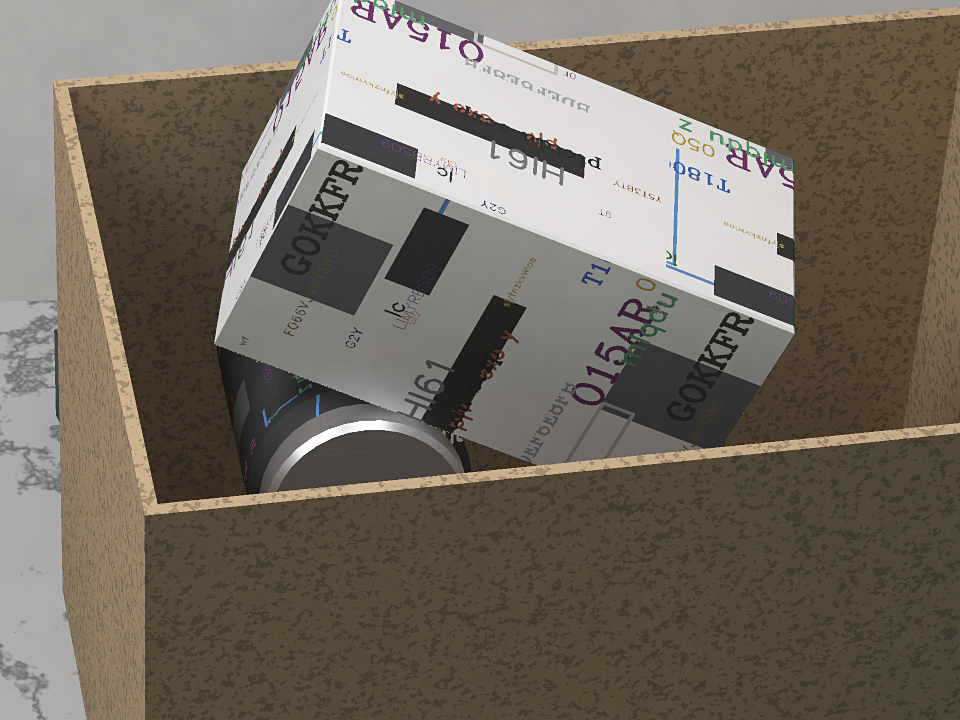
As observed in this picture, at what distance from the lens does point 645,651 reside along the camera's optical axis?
1.230 m

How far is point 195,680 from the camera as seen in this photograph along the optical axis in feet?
3.936

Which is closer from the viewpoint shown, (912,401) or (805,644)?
(805,644)

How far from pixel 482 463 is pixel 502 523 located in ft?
0.840

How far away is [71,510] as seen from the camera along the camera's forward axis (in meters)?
1.380

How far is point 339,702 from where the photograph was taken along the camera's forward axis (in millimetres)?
1218

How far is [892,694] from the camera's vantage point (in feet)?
4.148

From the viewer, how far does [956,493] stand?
1.213 meters

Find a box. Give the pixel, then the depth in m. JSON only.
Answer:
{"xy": [507, 246], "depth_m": 1.200}

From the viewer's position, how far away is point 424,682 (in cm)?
122.0

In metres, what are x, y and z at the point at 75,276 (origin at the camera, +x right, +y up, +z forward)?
(-0.124, 0.026, 1.288)

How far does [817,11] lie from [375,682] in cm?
59.1

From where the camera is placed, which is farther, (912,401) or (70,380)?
(912,401)

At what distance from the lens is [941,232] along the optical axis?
55.25 inches

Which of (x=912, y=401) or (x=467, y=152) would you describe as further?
(x=912, y=401)

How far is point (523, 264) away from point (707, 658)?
0.434ft

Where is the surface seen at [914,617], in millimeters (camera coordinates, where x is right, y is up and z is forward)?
(129, -76, 1244)
